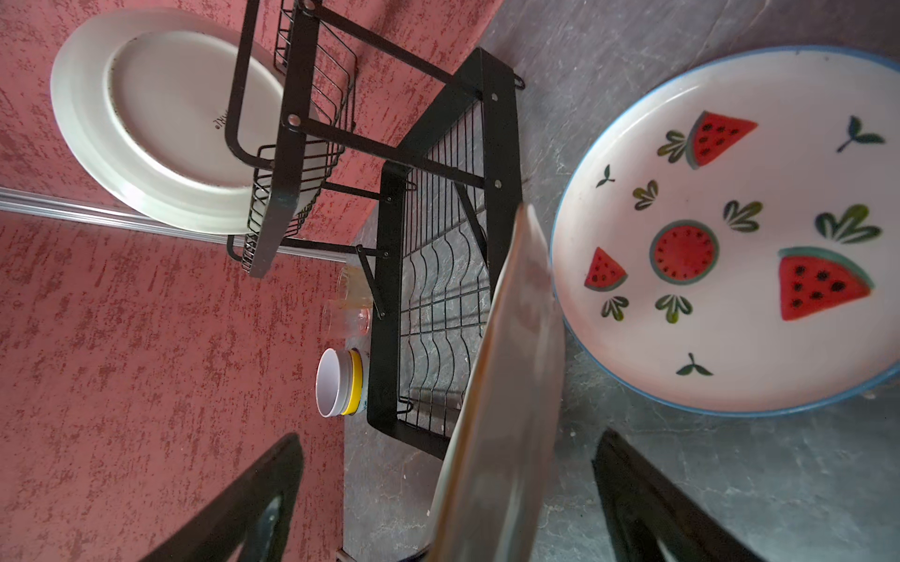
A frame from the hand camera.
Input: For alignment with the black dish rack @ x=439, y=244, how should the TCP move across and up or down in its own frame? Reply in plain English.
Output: The alignment correction needed for the black dish rack @ x=439, y=244 in gripper coordinates is 0.3 cm to the left and 8.6 cm down.
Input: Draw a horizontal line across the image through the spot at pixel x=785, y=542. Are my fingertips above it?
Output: Yes.
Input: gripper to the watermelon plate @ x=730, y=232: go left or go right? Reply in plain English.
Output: Looks like right.
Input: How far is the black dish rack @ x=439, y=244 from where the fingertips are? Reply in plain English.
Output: About 37.9 cm from the black dish rack.
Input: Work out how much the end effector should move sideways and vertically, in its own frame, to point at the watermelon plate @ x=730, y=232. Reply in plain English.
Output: Move the gripper 17.7 cm to the right and 2.1 cm up.
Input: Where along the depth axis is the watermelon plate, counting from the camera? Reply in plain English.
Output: Close to 19.3 cm.
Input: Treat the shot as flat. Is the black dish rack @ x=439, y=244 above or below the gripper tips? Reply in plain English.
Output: The black dish rack @ x=439, y=244 appears above the gripper tips in the shot.
